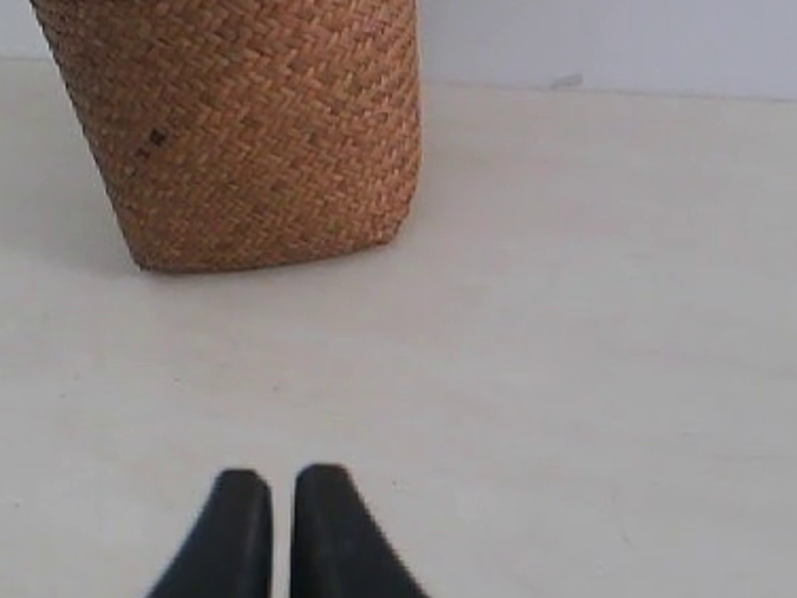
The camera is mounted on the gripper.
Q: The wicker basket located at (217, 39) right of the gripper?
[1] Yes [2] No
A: 2
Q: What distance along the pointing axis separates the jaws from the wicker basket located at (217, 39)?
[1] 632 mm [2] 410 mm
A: 2
